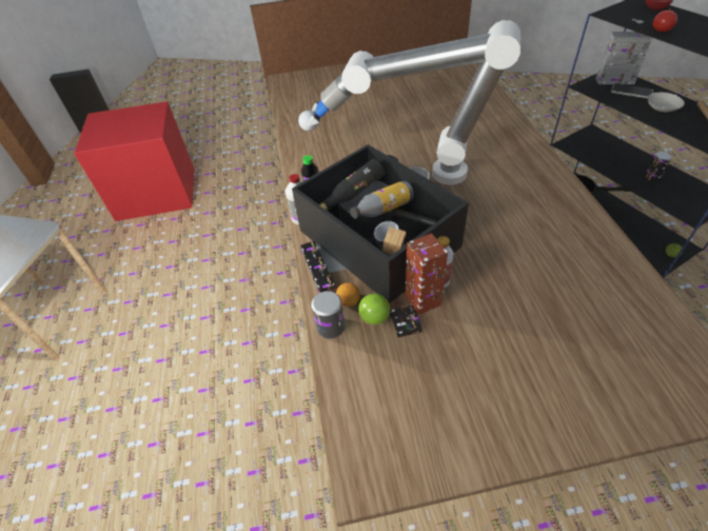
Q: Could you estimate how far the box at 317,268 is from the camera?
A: It's 1.32 metres away.
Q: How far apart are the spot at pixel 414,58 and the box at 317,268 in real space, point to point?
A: It comes to 0.66 metres.
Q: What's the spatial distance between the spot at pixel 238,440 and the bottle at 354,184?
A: roughly 1.09 metres
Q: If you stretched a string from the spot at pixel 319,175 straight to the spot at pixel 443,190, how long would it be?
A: Looks like 0.36 metres.
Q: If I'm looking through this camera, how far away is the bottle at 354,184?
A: The bottle at 354,184 sits about 1.37 metres away.
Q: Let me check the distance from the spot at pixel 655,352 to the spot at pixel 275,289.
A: approx 1.60 metres
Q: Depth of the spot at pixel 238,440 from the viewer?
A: Around 1.79 metres.
